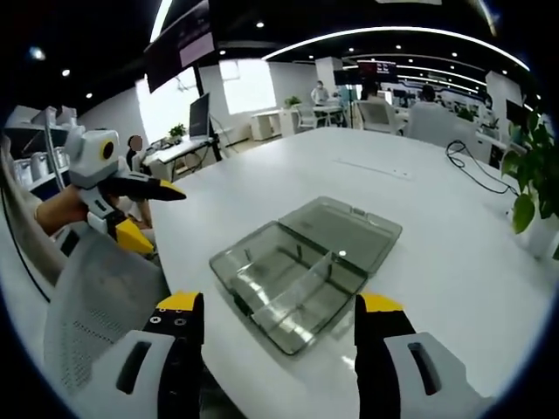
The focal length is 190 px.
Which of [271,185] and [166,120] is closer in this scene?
[271,185]

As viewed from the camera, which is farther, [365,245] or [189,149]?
[189,149]

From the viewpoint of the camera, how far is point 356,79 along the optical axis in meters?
2.625

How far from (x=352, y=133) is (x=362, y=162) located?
0.528m

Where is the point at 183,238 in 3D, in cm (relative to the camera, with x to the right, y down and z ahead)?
(-20.4, 5.4, 35.1)

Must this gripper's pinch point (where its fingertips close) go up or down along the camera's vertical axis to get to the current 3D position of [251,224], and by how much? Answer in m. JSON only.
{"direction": "up", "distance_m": 0.040}

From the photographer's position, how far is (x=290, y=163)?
60.6 centimetres

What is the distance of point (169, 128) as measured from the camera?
3.562 meters

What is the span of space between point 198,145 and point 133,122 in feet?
14.039

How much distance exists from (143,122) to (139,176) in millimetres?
4752

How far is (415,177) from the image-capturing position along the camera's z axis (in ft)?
1.348

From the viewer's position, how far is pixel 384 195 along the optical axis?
362 mm

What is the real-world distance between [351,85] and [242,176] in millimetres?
3598

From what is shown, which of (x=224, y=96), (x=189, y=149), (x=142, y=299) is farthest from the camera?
(x=224, y=96)

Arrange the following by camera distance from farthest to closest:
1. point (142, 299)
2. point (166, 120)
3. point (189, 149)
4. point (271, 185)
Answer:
point (166, 120) → point (189, 149) → point (271, 185) → point (142, 299)

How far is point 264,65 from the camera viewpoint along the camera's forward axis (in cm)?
418.8

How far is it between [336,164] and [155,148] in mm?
3351

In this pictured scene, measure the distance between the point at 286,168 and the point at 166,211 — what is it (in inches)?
15.49

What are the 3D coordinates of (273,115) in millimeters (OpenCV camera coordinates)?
(-166, -2505, 4267)

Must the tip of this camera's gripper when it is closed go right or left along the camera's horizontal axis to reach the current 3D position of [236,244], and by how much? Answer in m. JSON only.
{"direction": "left", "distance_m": 0.064}

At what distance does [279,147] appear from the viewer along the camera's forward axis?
2.665ft

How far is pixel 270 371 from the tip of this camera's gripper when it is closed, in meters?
0.100

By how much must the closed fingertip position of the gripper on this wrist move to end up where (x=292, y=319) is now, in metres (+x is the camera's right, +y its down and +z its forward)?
(0.009, 0.060, 0.060)

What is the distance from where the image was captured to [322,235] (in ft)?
0.848

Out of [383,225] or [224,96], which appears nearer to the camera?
[383,225]

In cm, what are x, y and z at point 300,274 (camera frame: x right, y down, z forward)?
(2.8, 8.2, 23.9)

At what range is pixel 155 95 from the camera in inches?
118.96
